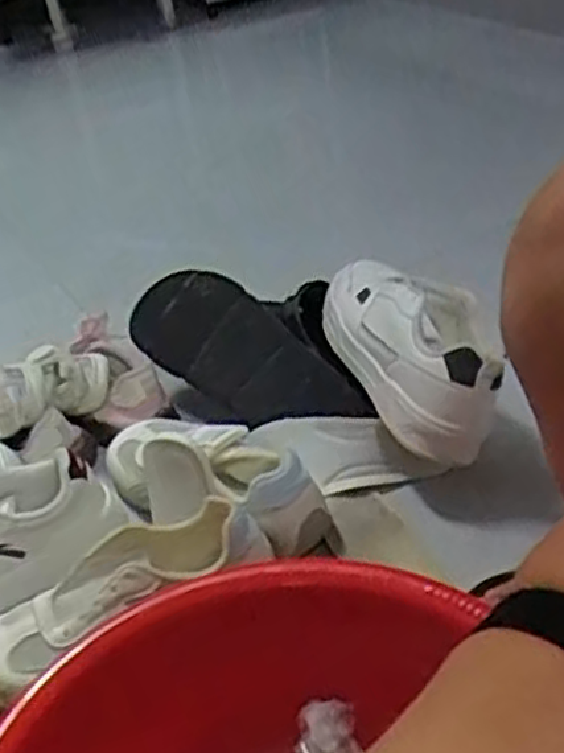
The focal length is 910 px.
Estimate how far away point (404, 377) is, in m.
0.845
